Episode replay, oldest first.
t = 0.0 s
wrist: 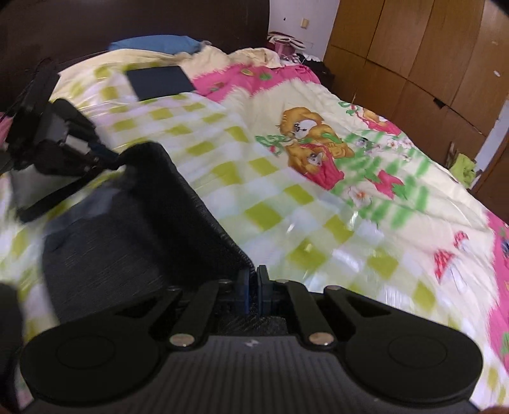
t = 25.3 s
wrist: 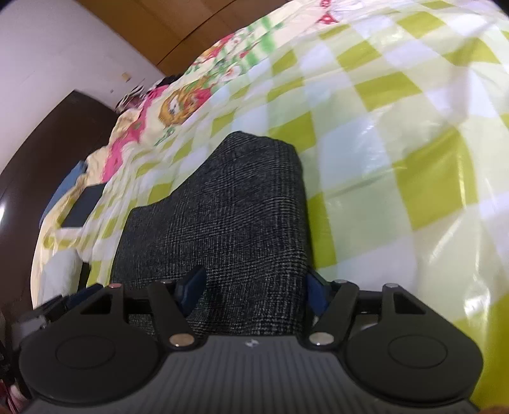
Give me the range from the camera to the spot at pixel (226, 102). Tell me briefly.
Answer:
41.3 cm or so.
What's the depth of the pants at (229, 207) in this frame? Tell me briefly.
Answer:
18.8 cm or so.
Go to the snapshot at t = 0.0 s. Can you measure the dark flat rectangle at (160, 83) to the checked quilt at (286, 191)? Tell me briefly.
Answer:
Roughly 60.7 cm.
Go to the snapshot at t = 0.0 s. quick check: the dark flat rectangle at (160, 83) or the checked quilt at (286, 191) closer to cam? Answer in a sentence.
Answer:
The checked quilt is nearer the lens.
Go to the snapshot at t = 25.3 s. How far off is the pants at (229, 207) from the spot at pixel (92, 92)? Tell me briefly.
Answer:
About 187.9 cm apart.
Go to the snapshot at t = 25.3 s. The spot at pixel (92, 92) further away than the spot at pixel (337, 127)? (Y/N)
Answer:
Y
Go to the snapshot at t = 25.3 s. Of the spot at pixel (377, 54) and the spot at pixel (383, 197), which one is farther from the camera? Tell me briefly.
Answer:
the spot at pixel (377, 54)
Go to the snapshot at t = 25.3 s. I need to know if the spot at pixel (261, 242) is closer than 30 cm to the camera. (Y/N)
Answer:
Y
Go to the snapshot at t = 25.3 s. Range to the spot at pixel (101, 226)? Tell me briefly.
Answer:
51.8 cm or so.
